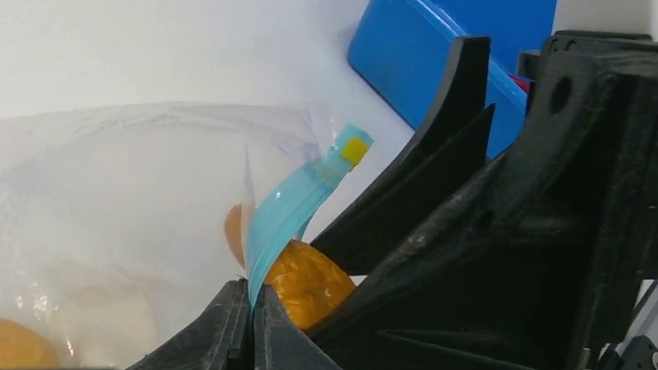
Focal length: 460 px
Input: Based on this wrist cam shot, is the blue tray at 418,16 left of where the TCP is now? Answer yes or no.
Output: no
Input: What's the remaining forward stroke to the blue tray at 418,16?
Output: Around 36.5 centimetres forward.
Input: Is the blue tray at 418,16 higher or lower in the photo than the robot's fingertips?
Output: The blue tray at 418,16 is higher in the photo.
